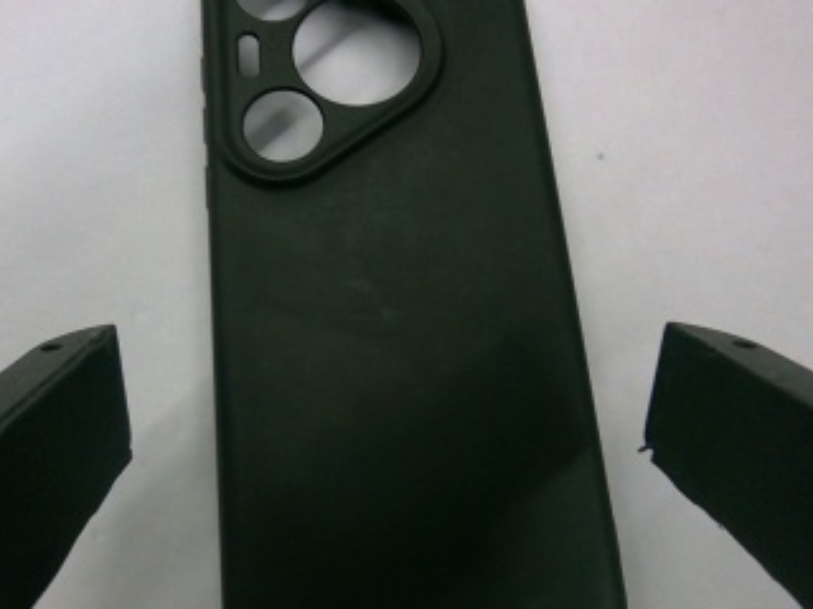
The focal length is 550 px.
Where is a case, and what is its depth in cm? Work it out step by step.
Position in the image: (402, 369)
Endpoints: (211, 312), (574, 298)
Apparent size = √((574 - 211)² + (312 - 298)²) = 363 px
Actual size ≈ 8.0 cm
Distance = focal length × actual size / apparent size = 550 × 8.0 / 363 = 12.1 cm
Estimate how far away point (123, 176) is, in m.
0.133
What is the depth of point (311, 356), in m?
0.117
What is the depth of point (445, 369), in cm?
11.7
